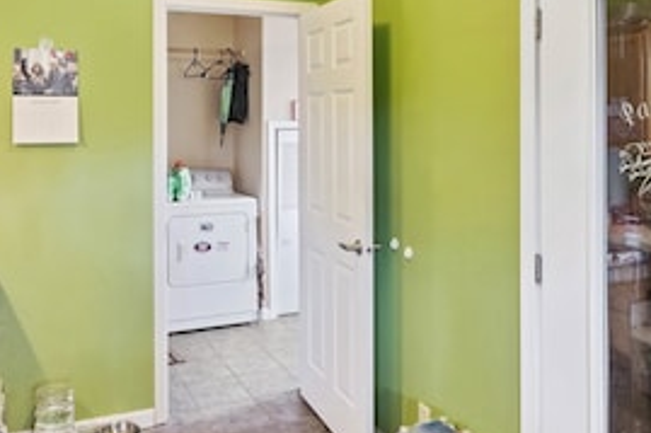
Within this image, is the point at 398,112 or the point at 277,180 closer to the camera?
the point at 398,112

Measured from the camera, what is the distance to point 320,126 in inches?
120

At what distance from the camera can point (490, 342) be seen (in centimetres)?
239

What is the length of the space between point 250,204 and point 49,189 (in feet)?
6.33

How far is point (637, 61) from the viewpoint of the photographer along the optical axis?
177 cm

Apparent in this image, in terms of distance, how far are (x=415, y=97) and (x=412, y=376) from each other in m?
1.14

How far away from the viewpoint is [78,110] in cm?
289

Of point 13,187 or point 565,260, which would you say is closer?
point 565,260

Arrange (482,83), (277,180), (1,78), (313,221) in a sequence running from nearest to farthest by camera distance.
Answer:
1. (482,83)
2. (1,78)
3. (313,221)
4. (277,180)

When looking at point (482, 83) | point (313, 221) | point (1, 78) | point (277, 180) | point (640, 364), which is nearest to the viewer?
point (640, 364)

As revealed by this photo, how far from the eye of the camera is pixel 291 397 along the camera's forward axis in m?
3.65

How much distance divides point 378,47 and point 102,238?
5.12 ft

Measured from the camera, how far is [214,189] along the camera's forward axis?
16.5 feet

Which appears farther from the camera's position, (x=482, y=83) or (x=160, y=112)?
(x=160, y=112)

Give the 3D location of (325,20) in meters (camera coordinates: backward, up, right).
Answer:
(-2.89, 0.91, -0.01)

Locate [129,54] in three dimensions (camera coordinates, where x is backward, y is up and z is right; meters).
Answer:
(-2.96, 0.78, -0.94)

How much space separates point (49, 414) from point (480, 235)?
1996 millimetres

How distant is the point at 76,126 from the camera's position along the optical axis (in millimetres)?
2888

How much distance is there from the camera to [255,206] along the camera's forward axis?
473 cm

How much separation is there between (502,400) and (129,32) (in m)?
2.18

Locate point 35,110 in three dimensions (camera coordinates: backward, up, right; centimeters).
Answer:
(-279, 48, -131)

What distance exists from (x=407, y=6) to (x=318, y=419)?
2021mm

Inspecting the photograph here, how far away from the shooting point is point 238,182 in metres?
5.20
